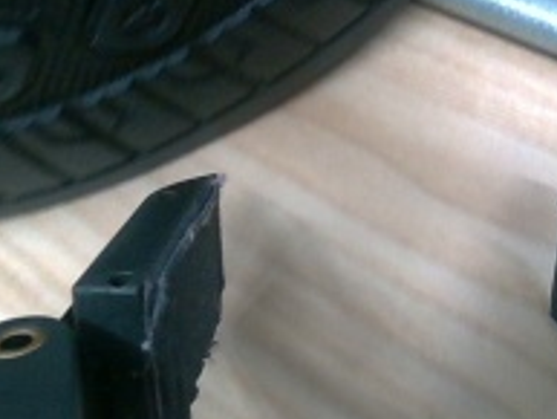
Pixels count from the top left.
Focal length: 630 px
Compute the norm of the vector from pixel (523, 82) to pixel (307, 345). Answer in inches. Looks like 2.8 in.
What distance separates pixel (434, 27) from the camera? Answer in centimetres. About 13.6 cm from the camera.
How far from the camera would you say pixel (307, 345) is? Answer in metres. Depth: 0.109 m.
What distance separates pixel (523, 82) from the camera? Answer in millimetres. The camera is 127 mm from pixel (523, 82).
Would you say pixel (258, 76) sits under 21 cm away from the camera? Yep
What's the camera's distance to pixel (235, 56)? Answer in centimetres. It's roughly 10.8 cm from the lens.
